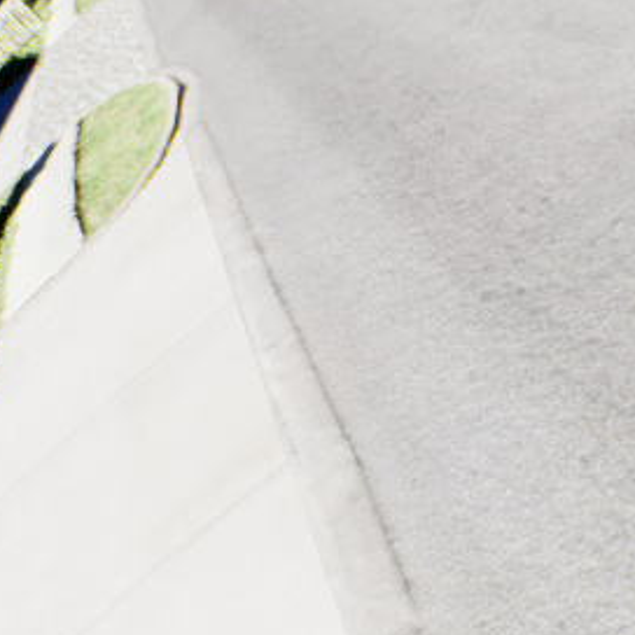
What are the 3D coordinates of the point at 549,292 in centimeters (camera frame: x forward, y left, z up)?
(422, -137, 15)

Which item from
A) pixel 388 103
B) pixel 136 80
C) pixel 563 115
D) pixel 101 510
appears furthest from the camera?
pixel 136 80

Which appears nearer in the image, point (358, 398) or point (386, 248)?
point (358, 398)

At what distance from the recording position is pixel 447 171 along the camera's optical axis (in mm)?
5665

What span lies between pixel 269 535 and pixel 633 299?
8.08 ft

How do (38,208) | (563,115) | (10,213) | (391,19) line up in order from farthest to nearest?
(10,213)
(38,208)
(391,19)
(563,115)

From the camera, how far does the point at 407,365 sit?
4.63 meters

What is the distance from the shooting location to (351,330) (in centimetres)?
522

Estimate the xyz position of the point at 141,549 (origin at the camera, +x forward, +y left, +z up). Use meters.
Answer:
(5.11, 1.12, -1.51)

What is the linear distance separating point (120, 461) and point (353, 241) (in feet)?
8.08

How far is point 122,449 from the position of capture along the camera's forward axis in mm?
6045

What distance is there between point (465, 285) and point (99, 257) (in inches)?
221

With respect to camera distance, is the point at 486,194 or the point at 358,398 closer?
the point at 358,398

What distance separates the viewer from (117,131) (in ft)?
39.3

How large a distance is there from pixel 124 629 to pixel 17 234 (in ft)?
27.5

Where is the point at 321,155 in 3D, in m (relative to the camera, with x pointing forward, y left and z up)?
(7.18, -0.08, 1.58)

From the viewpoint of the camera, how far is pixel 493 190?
5.16 m

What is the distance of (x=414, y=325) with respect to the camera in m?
4.82

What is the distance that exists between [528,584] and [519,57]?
14.5 feet

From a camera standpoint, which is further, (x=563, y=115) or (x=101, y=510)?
(x=101, y=510)

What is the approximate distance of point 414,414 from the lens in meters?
4.34

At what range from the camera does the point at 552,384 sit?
3.83 metres

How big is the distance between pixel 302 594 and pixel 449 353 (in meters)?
1.58
